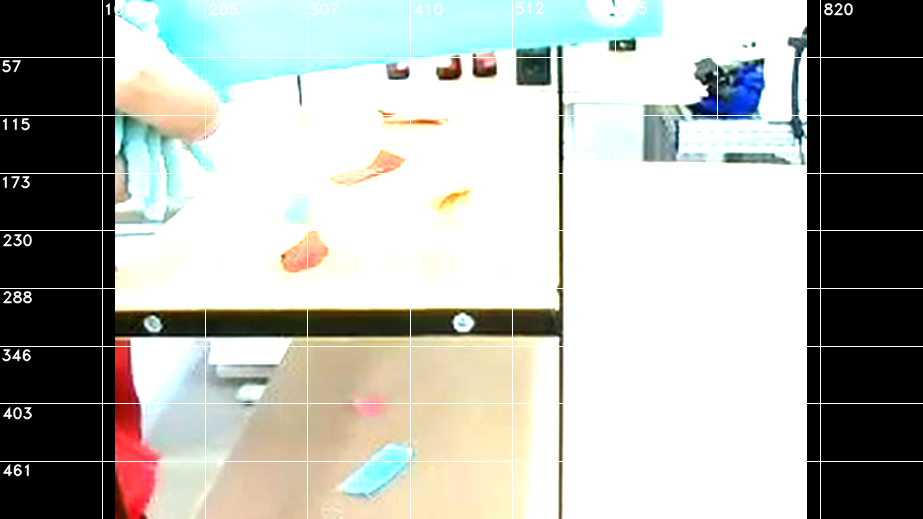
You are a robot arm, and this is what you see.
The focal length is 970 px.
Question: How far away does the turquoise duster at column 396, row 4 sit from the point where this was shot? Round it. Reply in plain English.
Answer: The picture puts the turquoise duster at column 396, row 4 at a depth of 24cm.

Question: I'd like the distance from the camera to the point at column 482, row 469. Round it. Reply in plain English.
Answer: Relative to the camera, the point at column 482, row 469 sits at a depth of 55cm.

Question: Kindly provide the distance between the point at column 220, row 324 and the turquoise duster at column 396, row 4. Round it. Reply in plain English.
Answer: The distance from the point at column 220, row 324 to the turquoise duster at column 396, row 4 is 19cm.

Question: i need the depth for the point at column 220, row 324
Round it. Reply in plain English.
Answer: The point at column 220, row 324 appears at a camera distance of 38cm.

